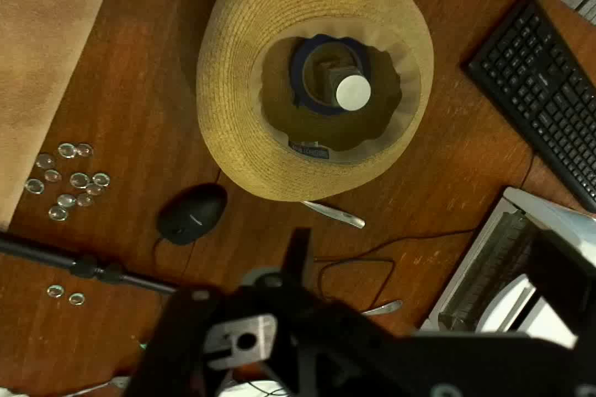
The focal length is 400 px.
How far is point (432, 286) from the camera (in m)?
0.801
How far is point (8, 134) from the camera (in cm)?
48.3
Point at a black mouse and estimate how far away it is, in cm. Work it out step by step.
Location: (189, 216)
Opposite edges: (160, 233), (225, 193)
Size in the image = sqrt((225 - 160)^2 + (233 - 193)^2) = 76 px
Actual size: about 10.6 cm
Distance = focal length * actual size / size in the image = 400 * 10.6 / 76 = 55.8 cm
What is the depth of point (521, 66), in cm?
61.5
